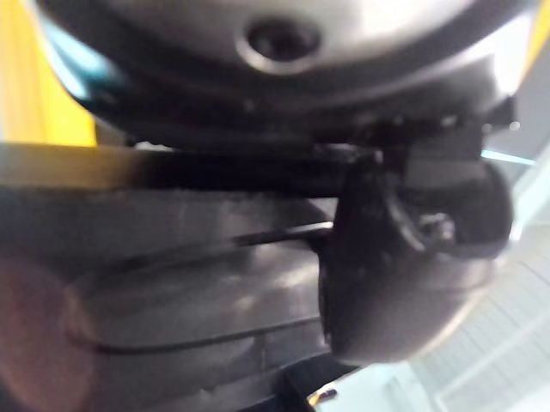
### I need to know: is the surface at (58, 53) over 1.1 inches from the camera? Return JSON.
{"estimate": true}

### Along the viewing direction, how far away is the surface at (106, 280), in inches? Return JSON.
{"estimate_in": 2.4}

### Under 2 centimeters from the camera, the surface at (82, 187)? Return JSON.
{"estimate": false}

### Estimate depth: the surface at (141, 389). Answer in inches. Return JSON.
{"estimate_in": 3.1}

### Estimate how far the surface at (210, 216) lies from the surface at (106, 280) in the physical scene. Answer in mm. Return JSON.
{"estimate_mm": 29}

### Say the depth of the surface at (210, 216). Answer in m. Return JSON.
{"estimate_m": 0.063}

